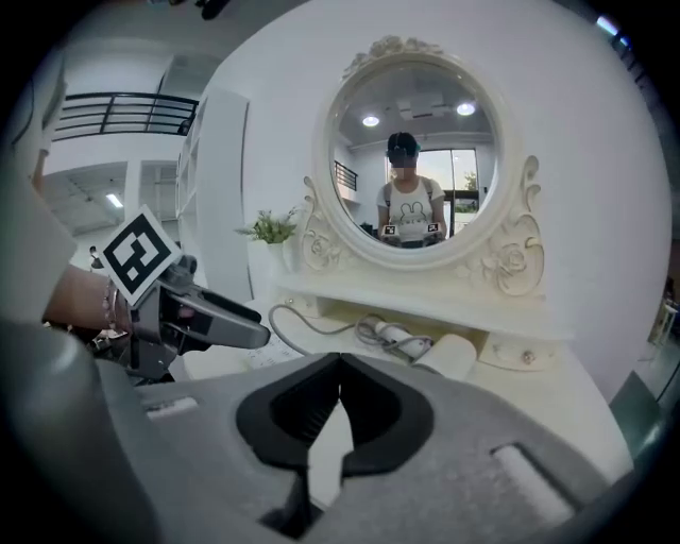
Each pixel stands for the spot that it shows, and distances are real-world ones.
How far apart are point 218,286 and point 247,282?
17.6 centimetres

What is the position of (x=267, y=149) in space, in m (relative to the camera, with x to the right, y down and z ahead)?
(-0.344, -0.570, 0.598)

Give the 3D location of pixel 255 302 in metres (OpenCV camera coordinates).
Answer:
(-0.319, 0.112, 0.549)

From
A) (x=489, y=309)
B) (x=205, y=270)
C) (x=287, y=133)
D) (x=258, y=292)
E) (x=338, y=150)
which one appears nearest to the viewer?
(x=489, y=309)

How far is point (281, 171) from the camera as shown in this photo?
0.57 metres

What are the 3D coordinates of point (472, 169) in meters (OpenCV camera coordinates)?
(0.309, -0.243, 0.277)

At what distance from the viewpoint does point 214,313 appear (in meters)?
0.12

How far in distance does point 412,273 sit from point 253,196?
2.693 ft

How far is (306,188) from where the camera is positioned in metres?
0.50

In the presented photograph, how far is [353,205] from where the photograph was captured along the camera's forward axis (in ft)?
1.49

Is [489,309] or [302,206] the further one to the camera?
[302,206]

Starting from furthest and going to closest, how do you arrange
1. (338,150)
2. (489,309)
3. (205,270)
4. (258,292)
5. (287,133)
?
(258,292)
(205,270)
(287,133)
(338,150)
(489,309)

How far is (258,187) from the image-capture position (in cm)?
68.3

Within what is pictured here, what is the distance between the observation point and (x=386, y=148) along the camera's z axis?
1.217 feet

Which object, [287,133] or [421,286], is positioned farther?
[287,133]

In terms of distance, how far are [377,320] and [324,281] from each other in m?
0.22

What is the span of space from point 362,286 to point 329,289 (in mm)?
98

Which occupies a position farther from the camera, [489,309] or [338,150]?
[338,150]

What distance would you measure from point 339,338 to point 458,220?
0.40 metres

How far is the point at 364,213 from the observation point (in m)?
0.44

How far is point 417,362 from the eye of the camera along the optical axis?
19.0cm

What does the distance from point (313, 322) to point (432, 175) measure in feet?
1.62

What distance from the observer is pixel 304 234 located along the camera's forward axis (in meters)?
0.53
